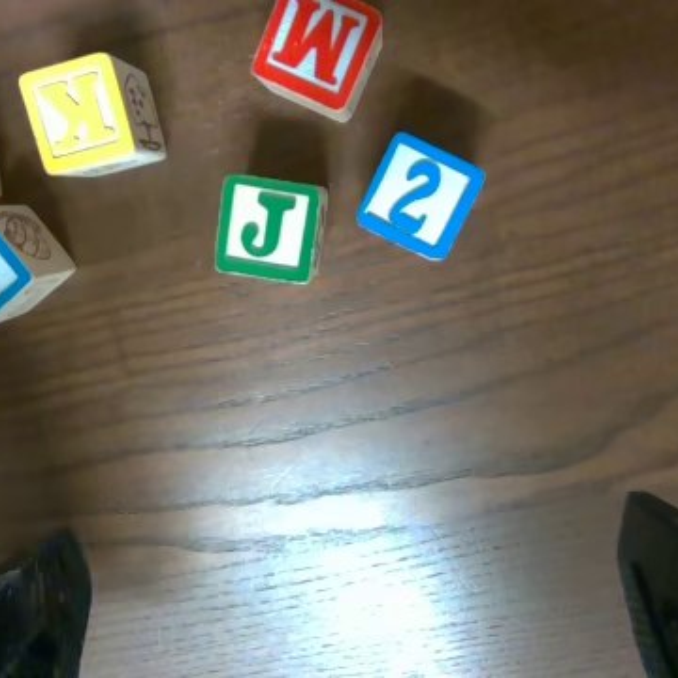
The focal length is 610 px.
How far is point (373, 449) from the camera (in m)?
0.232
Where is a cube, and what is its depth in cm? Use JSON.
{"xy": [89, 102], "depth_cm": 18.3}
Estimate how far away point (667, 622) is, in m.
0.083
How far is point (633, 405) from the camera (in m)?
0.221
